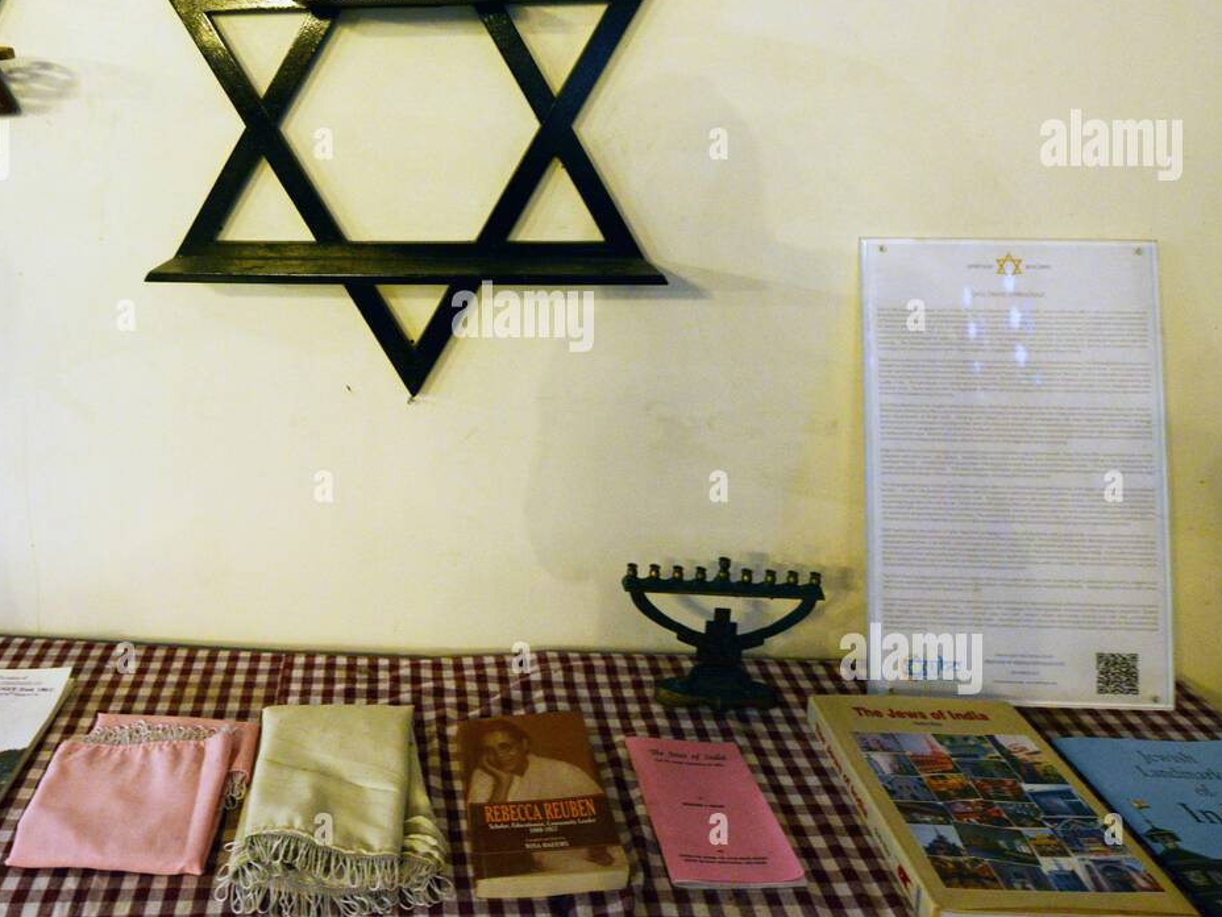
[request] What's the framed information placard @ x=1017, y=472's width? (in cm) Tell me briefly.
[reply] Width-wise, the framed information placard @ x=1017, y=472 comes in at 27.7 cm.
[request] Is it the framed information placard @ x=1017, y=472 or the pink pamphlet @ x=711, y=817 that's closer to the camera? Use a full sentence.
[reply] Checking the framed information placard @ x=1017, y=472 against the pink pamphlet @ x=711, y=817, the one with less depth is the pink pamphlet.
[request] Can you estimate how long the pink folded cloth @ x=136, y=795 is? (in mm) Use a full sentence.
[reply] The longest measurement of the pink folded cloth @ x=136, y=795 is around 215 mm.
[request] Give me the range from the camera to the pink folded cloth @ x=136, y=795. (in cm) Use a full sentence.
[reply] From where the picture was taken, the pink folded cloth @ x=136, y=795 is about 86.6 cm away.
